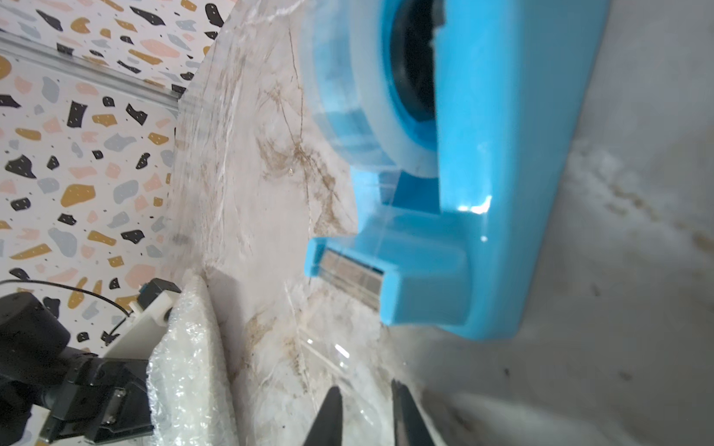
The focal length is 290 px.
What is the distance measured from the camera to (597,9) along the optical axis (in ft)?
0.21

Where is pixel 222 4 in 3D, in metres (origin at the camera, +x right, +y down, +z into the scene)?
(-0.188, -0.286, 0.427)

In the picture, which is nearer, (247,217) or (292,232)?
(292,232)

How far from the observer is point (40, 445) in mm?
645

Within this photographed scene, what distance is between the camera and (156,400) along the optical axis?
0.722 feet

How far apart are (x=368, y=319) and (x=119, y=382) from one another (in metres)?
0.31

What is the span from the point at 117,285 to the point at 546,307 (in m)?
0.90

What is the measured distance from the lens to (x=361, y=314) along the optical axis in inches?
4.91

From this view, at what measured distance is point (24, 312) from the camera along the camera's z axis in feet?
0.95

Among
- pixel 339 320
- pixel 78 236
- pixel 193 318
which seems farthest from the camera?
pixel 78 236

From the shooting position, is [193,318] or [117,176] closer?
[193,318]

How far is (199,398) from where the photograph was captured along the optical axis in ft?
0.67

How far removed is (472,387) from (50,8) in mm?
760

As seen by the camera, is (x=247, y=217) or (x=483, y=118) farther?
(x=247, y=217)

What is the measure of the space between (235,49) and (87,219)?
59.6 centimetres

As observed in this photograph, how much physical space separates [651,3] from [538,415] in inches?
3.59

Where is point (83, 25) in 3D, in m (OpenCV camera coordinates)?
(-0.465, -0.312, 0.526)

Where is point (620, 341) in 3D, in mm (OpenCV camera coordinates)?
(56, 24, 59)

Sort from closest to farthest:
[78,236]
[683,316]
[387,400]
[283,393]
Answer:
[683,316] < [387,400] < [283,393] < [78,236]

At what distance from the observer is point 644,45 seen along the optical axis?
6.2 cm

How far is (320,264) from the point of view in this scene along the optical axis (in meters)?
0.08

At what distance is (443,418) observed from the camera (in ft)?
0.29

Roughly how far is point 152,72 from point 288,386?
2.449ft
